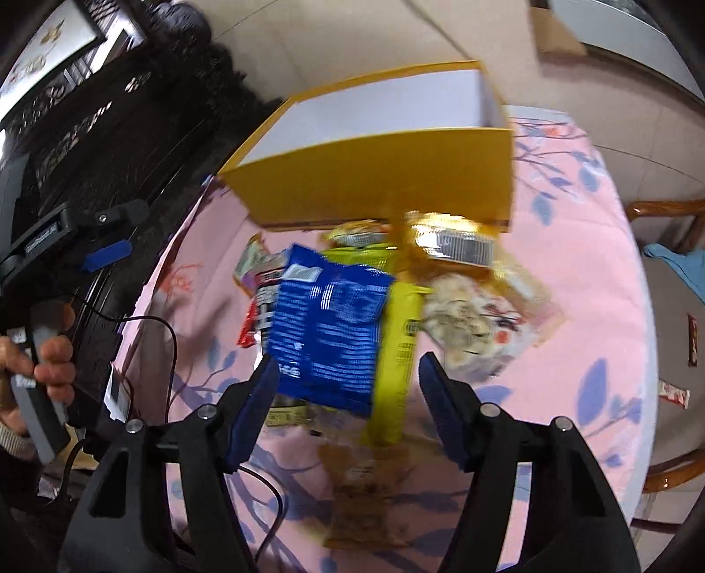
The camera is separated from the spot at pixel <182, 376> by 12 inches.
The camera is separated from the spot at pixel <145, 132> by 14 inches.
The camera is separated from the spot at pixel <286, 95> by 19 inches.
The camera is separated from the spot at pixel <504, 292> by 7 inches.
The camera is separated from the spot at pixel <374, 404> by 7 inches.
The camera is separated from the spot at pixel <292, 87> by 18 inches.
